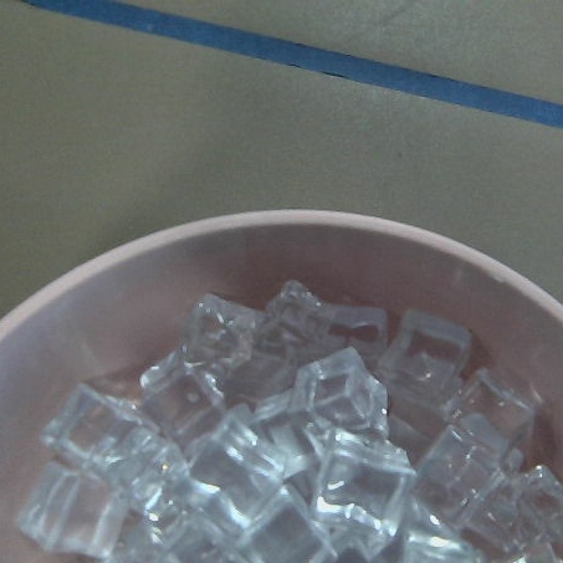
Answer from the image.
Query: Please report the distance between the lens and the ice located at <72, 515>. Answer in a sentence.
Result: The distance between the lens and the ice located at <72, 515> is 17.9 centimeters.
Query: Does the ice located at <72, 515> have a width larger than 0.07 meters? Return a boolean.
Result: false
